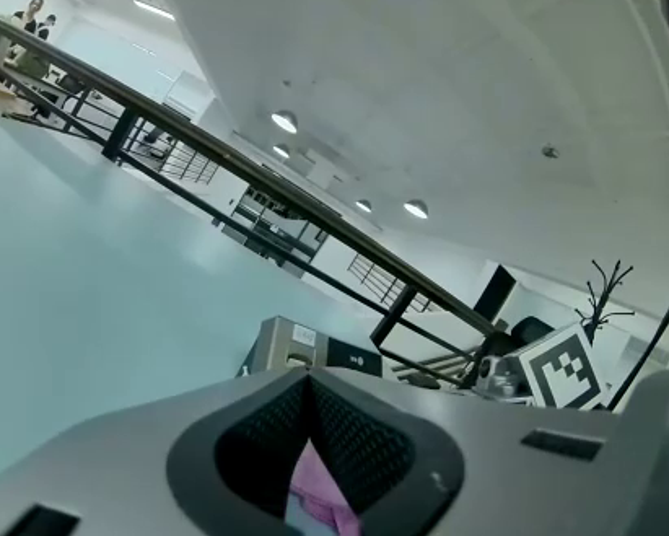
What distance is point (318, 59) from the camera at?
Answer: 3.022 meters.
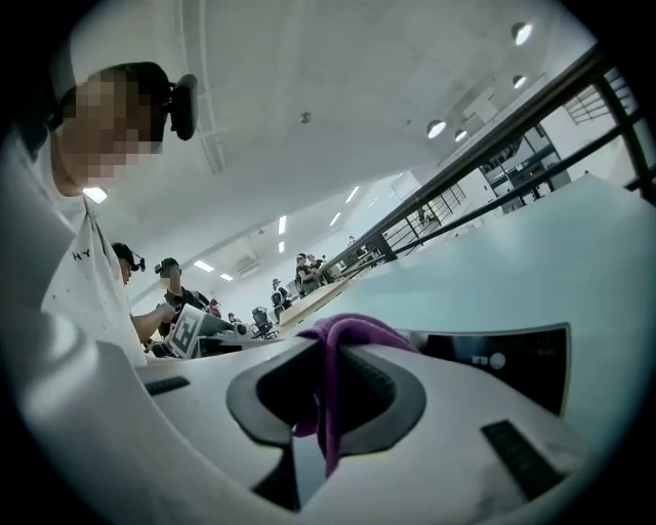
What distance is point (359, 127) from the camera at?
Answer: 2.730 meters.
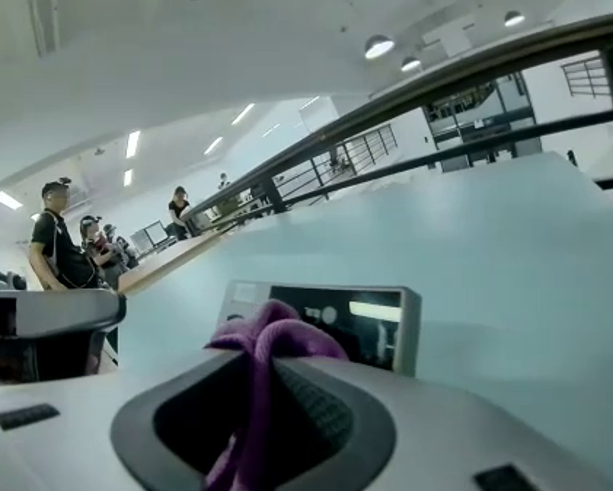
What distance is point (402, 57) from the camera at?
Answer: 4.252 meters.
